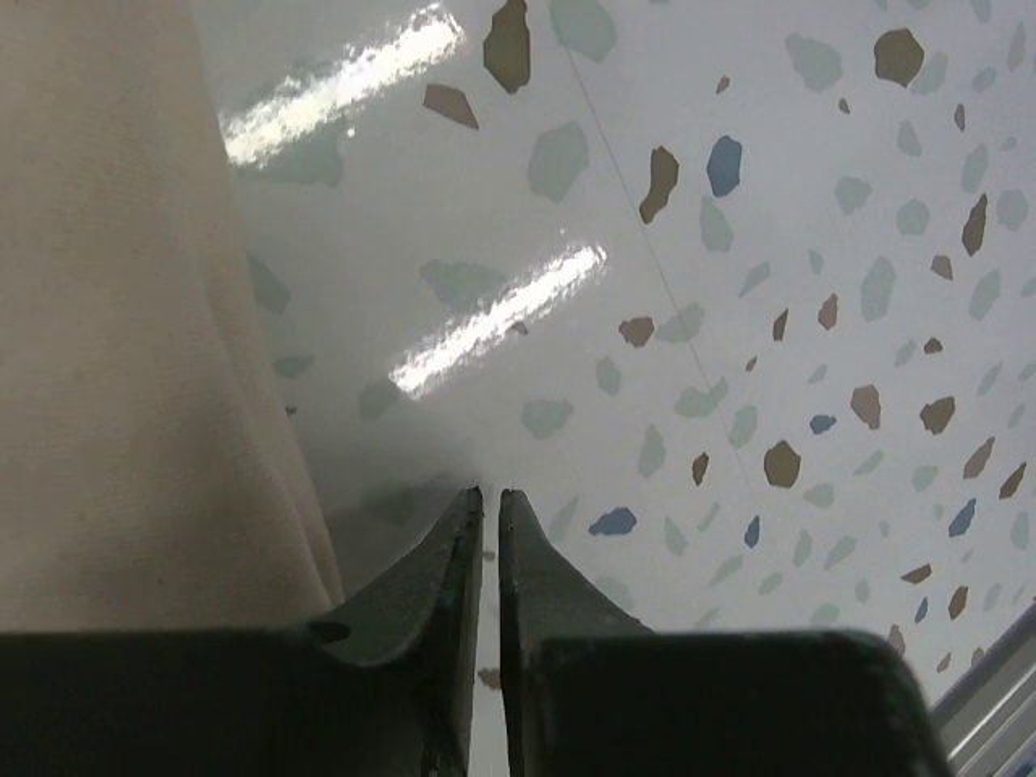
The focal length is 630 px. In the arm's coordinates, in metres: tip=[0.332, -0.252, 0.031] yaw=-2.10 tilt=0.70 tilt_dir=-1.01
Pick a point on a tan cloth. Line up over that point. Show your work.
Tan cloth: at (159, 505)
Where the gripper would land: (472, 473)
Offset right in the image ≈ -0.069 m
Offset up in the image ≈ 0.006 m (as if seen from straight overhead; perspective puts the point's pixel below the landing spot)
Image right, in the arm's axes = (cos(yaw), sin(yaw)) = (cos(-2.10), sin(-2.10)) = (-0.505, -0.863)
Image up, in the arm's axes = (-sin(yaw), cos(yaw)) = (0.863, -0.505)
Move = offset right × image right + offset up × image up = -0.069 × (-0.505, -0.863) + 0.006 × (0.863, -0.505) = (0.040, 0.057) m
New position = tip + move = (0.332, -0.252) + (0.040, 0.057) = (0.372, -0.195) m
Length of the move = √(0.040² + 0.057²) = 0.070 m
Already lined up (within 0.02 m)? 0.070 ≥ 0.02, so no
